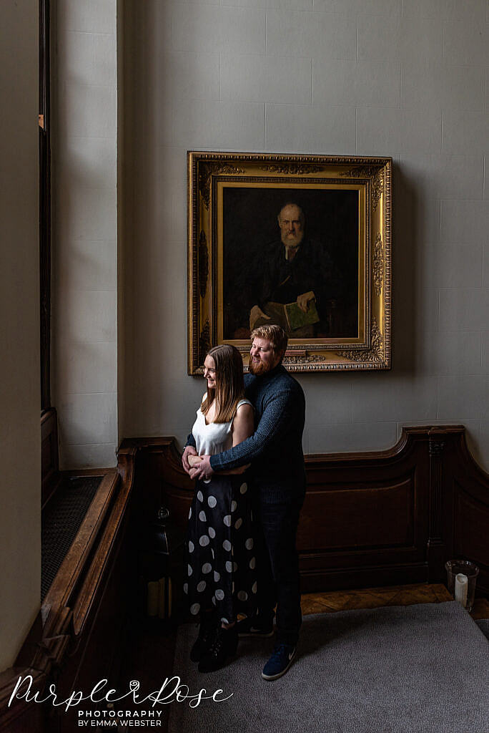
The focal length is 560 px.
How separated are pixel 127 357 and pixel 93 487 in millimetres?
799

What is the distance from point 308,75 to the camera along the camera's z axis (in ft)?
9.97

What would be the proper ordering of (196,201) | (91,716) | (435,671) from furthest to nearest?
(196,201), (435,671), (91,716)

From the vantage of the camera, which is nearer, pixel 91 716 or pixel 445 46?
pixel 91 716

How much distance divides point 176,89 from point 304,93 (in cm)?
70

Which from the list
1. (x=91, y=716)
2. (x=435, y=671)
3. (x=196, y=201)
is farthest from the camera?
(x=196, y=201)

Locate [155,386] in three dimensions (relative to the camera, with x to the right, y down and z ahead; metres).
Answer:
(-0.48, 0.11, 3.03)

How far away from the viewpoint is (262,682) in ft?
7.74

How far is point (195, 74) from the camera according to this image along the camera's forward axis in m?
2.95

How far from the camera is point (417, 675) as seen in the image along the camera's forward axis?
2441 mm

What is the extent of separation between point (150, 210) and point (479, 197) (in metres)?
1.88

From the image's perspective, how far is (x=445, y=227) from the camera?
320 centimetres

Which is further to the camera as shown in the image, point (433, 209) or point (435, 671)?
point (433, 209)

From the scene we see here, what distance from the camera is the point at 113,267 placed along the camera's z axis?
265 cm

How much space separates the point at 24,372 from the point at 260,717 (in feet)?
5.93

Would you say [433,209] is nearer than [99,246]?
No

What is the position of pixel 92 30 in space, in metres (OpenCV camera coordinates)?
(-0.70, -1.55, 2.57)

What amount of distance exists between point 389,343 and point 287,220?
0.89 m

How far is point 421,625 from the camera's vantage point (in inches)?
111

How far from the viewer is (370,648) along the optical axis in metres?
2.62

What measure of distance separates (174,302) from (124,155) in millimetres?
799

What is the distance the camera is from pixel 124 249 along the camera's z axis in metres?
2.93

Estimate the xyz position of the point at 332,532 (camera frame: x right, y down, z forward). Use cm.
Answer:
(50, 94, 317)
